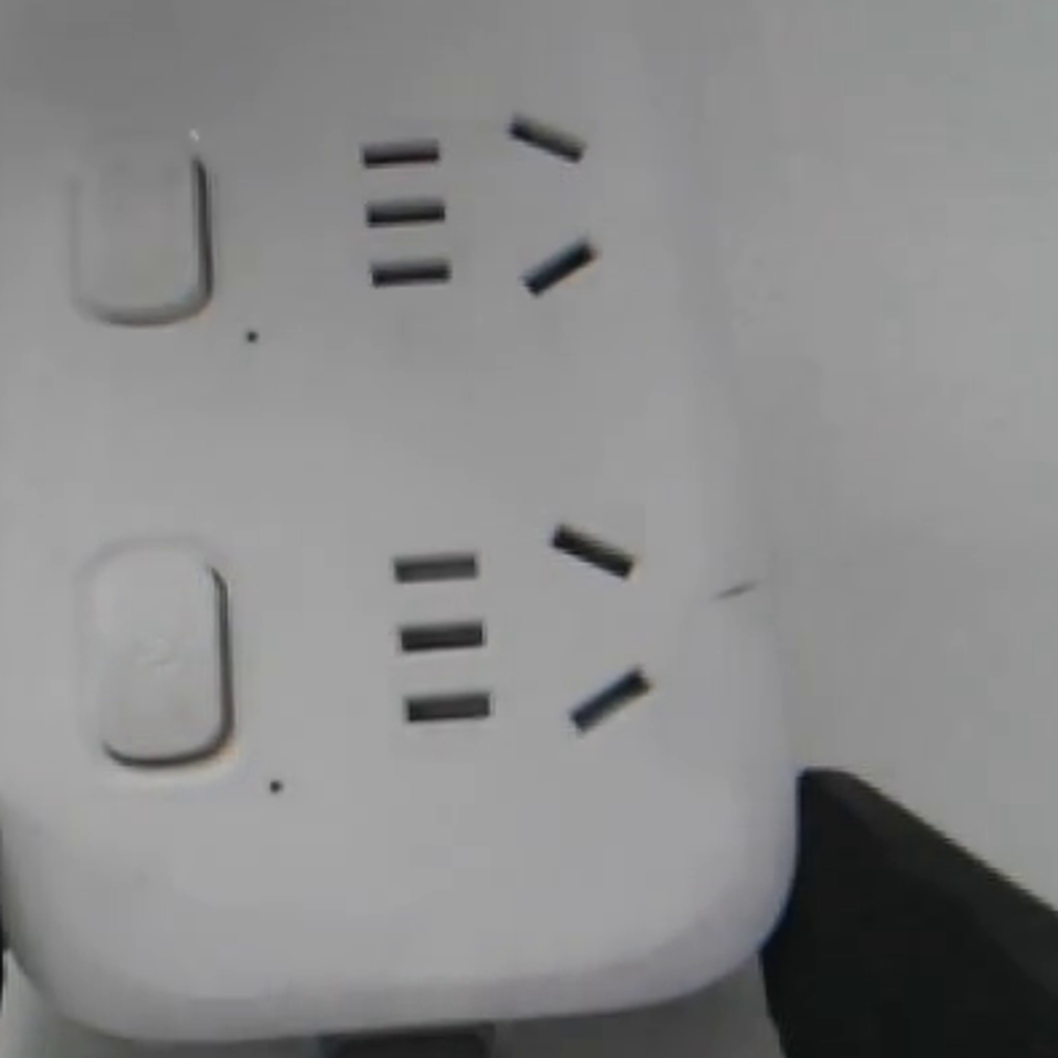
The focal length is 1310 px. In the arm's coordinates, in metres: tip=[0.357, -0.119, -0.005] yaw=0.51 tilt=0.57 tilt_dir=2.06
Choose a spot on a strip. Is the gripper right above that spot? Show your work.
Strip: pixel (389, 796)
Going straight down, the gripper lands at: (402, 924)
Offset right in the picture ≈ -0.002 m
Offset up in the picture ≈ 0.011 m
Picture right, in the arm's axes = (cos(yaw), sin(yaw)) = (cos(0.51), sin(0.51)) = (0.873, 0.488)
Picture up, in the arm's axes = (-sin(yaw), cos(yaw)) = (-0.488, 0.873)
Move = offset right · picture right + offset up · picture up = -0.002 · (0.873, 0.488) + 0.011 · (-0.488, 0.873) = (-0.007, 0.009) m
Target = tip + move = (0.357, -0.119) + (-0.007, 0.009) = (0.350, -0.110) m
Length of the move = √((-0.007)² + 0.009²) = 0.011 m
Lined up (within 0.02 m)? 0.011 < 0.02, so yes
